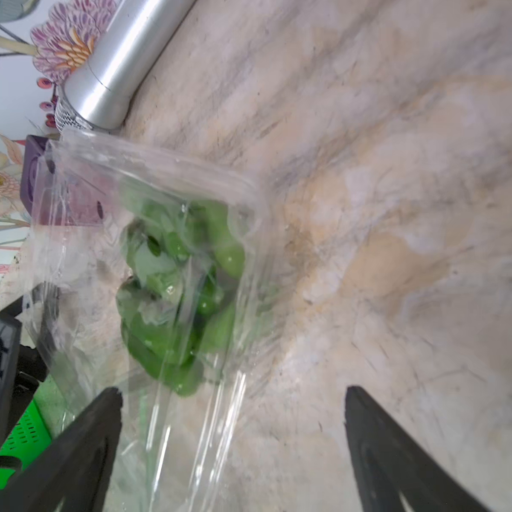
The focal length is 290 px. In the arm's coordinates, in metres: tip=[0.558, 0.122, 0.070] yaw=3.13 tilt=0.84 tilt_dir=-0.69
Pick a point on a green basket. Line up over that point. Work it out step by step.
Green basket: pixel (30, 440)
Going straight down, the gripper lands at: (309, 361)
Offset right in the picture ≈ -0.358 m
Offset up in the picture ≈ -0.170 m
Picture right, in the arm's axes = (cos(yaw), sin(yaw)) = (cos(3.13), sin(3.13)) = (-1.000, 0.012)
Picture up, in the arm's axes = (-sin(yaw), cos(yaw)) = (-0.012, -1.000)
Move = offset right · picture right + offset up · picture up = -0.358 · (-1.000, 0.012) + (-0.170) · (-0.012, -1.000) = (0.360, 0.166) m
Target = tip + move = (0.558, 0.122) + (0.360, 0.166) = (0.918, 0.288) m
Length of the move = √(0.360² + 0.166²) = 0.396 m
Lined up before moving (within 0.02 m)? 0.396 ≥ 0.02, so no
